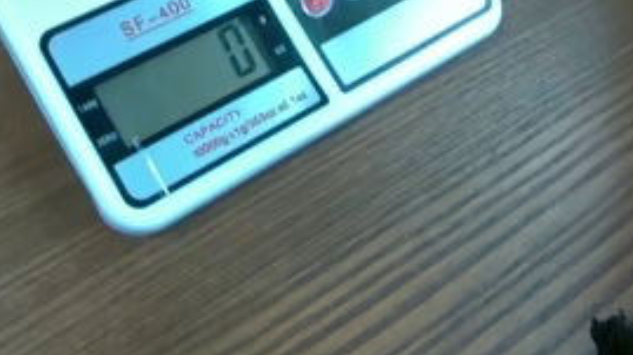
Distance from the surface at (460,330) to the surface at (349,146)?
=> 6.5 centimetres.
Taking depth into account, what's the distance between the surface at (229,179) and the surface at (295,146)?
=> 2.3 centimetres.
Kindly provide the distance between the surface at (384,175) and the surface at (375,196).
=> 0.8 centimetres.
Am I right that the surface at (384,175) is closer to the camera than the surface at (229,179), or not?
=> No.
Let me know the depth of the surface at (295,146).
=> 22.5 centimetres.
